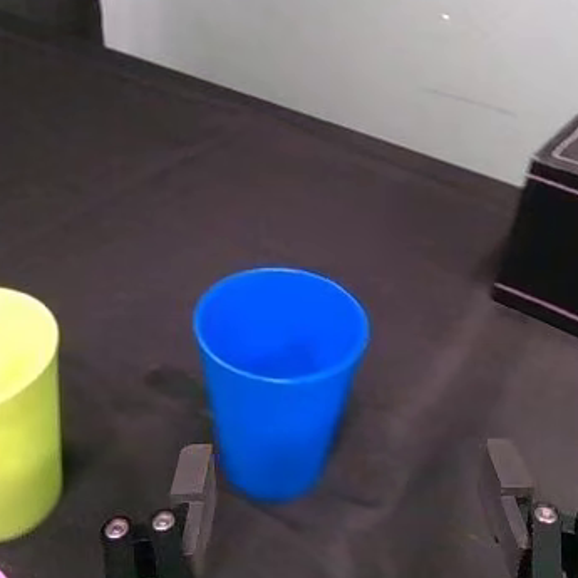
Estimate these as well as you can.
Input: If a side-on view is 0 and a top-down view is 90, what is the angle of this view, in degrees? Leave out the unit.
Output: 38
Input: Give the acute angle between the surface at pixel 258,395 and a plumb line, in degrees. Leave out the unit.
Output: 7
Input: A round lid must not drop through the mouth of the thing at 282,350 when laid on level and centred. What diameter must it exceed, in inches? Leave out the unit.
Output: 2.4
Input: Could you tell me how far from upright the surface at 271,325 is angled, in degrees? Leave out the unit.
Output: 9
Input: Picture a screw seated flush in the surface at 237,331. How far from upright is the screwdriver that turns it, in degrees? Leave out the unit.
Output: 80
